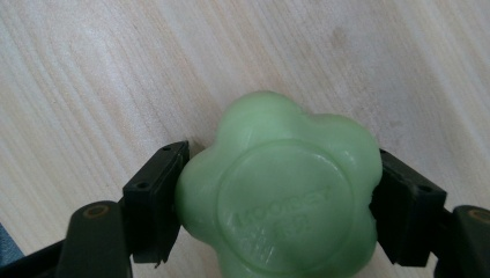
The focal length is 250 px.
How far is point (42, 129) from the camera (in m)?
0.104
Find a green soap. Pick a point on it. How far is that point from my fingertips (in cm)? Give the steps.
Where the fingertips would meet: pixel (264, 153), depth ≈ 11.2 cm
Green soap: pixel (274, 189), depth ≈ 6.4 cm
Forward = object depth - fingertip depth = 6.4 - 11.2 = -4.8 cm
Right of the fingertips ≈ -0.1 cm
Down from the fingertips ≈ 0.6 cm
Total distance = sqrt(forward^2 + right^2 + down^2) = sqrt((-4.8)^2 + (-0.1)^2 + 0.6^2) = 4.8 cm
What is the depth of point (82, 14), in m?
0.098
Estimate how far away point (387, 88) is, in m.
0.101
